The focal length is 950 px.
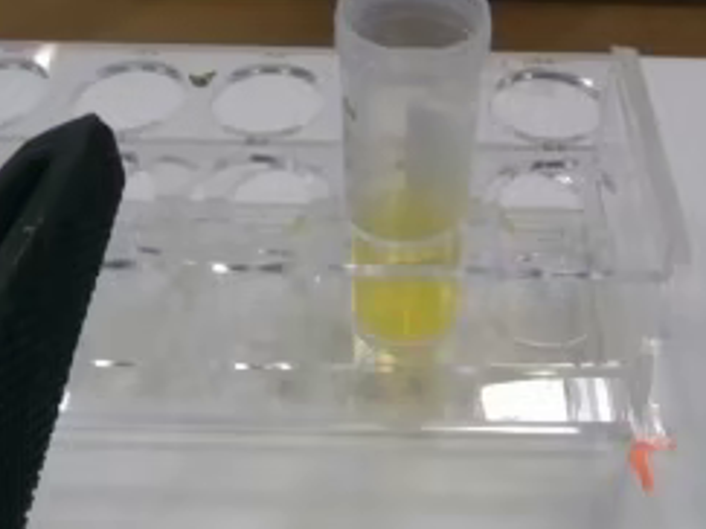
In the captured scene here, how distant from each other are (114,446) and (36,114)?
0.092 metres

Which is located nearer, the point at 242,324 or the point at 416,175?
the point at 416,175

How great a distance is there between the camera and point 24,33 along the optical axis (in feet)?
5.366

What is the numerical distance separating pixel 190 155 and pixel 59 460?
0.091 metres

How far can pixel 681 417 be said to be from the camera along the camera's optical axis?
0.263 meters

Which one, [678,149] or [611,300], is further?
[678,149]

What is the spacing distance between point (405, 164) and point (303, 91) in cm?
7.6

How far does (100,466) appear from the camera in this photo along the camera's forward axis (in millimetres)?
261

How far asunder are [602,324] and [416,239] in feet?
0.265

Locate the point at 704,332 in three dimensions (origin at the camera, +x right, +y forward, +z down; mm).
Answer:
(107, 282, 21)

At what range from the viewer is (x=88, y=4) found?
5.556 feet

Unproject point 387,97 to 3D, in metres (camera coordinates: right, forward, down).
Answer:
(0.007, 0.175, -0.031)

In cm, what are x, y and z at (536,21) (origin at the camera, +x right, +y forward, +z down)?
(32.4, 162.3, -42.9)

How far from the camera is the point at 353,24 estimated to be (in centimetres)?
17.6

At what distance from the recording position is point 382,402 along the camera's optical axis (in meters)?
0.271

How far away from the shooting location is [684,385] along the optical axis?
0.270 metres

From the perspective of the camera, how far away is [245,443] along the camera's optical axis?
265 mm

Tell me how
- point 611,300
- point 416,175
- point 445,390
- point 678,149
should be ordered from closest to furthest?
point 416,175 < point 611,300 < point 445,390 < point 678,149

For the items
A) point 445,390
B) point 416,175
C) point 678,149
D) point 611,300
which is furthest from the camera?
point 678,149

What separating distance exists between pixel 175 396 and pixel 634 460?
0.129m

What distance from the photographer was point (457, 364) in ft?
0.870
